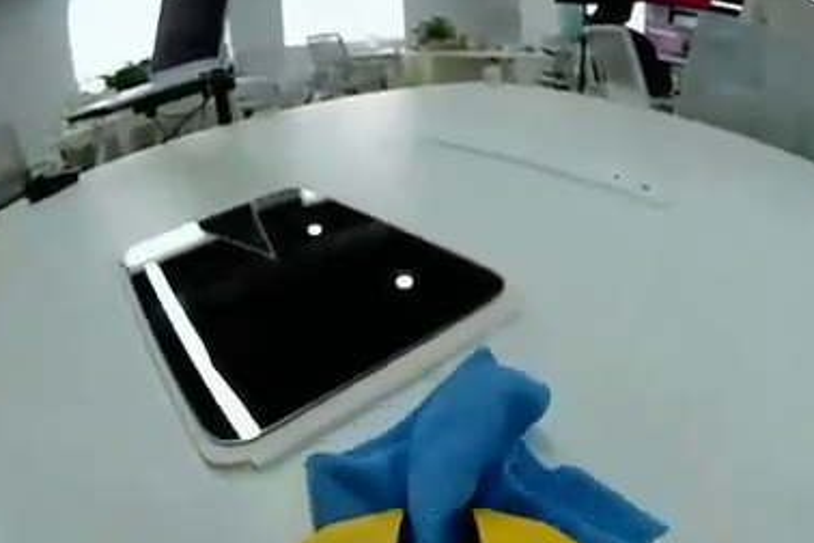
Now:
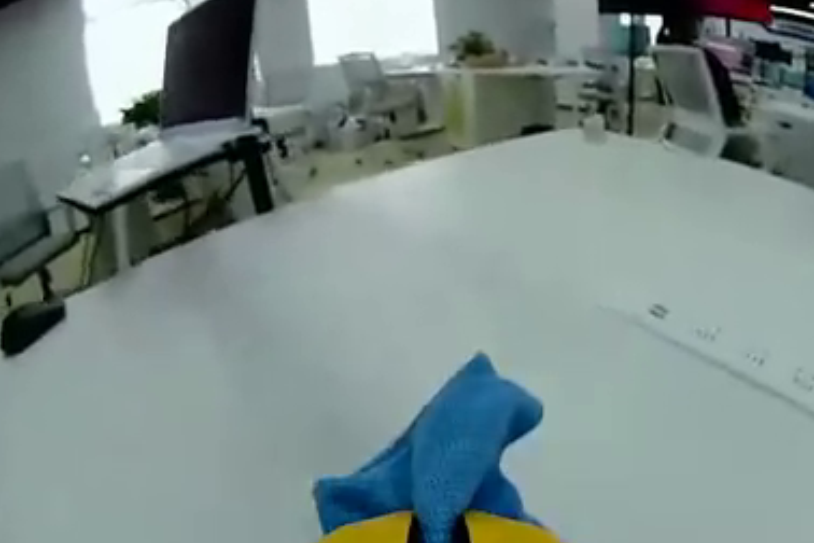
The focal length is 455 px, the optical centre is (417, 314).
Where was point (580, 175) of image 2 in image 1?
[460, 100]
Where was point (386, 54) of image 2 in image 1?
[354, 38]
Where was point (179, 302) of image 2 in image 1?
[163, 159]
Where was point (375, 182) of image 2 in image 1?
[308, 107]
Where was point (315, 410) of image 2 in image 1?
[237, 173]
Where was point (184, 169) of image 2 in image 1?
[164, 94]
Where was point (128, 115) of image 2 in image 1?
[110, 81]
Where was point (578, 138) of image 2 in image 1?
[480, 86]
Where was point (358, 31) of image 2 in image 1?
[327, 13]
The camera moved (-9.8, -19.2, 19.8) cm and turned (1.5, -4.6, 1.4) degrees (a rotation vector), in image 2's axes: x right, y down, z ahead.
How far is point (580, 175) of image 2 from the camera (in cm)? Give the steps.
In image 1: (460, 100)
Lens distortion: too large to triangulate
Depth ≈ 60.8 cm
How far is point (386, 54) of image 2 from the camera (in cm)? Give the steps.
In image 1: (354, 38)
Lens distortion: too large to triangulate
Depth ≈ 444.6 cm
